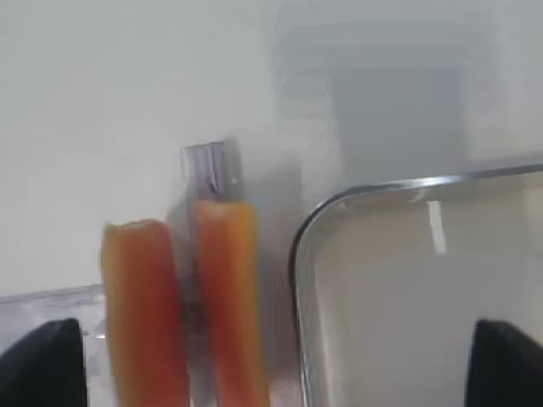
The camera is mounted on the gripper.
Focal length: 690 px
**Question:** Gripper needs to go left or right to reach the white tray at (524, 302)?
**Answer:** right

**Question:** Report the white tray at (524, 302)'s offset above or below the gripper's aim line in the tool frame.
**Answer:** 7.1 cm down

